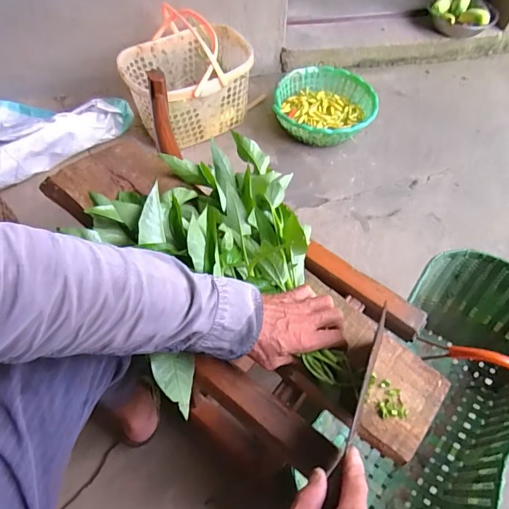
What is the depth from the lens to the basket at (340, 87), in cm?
143.8
